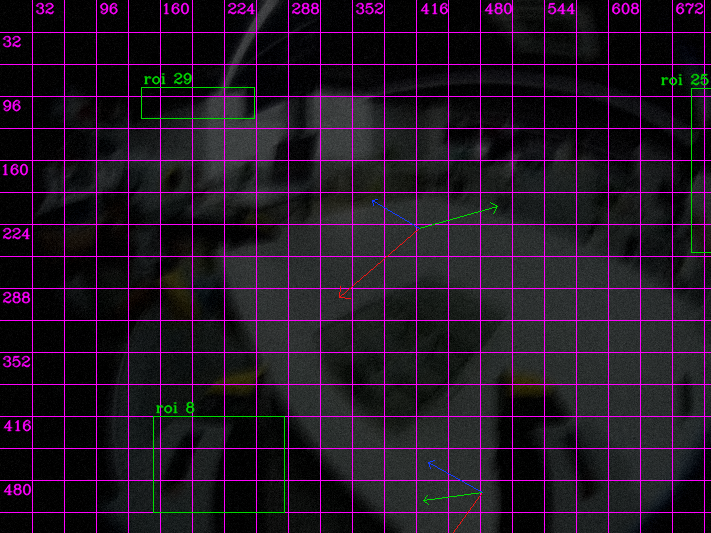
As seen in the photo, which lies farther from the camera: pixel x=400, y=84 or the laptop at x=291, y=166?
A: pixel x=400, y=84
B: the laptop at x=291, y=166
A

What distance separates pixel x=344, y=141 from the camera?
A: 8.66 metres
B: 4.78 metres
B

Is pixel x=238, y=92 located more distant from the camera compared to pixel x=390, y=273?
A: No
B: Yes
B

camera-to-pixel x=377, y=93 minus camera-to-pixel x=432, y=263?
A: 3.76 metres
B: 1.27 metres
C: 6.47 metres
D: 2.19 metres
A

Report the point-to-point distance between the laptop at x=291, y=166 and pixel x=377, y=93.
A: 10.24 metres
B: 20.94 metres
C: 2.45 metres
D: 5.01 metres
D

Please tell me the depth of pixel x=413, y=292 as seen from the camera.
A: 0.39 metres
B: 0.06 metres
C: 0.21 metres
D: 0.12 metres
A

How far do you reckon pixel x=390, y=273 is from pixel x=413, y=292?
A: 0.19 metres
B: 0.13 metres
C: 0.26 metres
B

